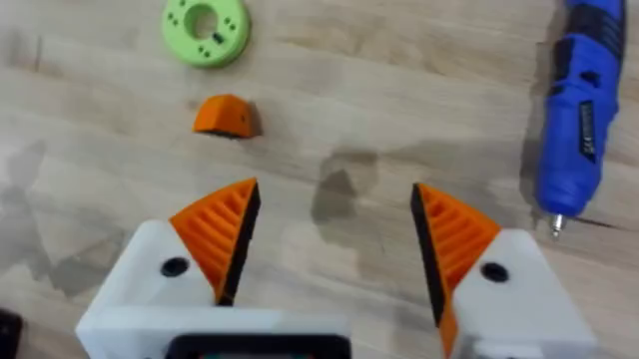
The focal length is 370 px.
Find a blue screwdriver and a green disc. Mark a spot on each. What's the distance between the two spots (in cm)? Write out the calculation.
Blue screwdriver: pixel (582, 105), depth ≈ 30.4 cm
Green disc: pixel (214, 50), depth ≈ 37.1 cm
Difference across the image ≈ 33.4 cm
Depth difference = 37.1 − 30.4 = 6.7 cm
Straight-line distance = √(difference across the image² + depth difference²) = √(33.4² + 6.7²) = 34.1 cm
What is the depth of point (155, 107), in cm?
40.3
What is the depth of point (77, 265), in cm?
42.1
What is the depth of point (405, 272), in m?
0.366
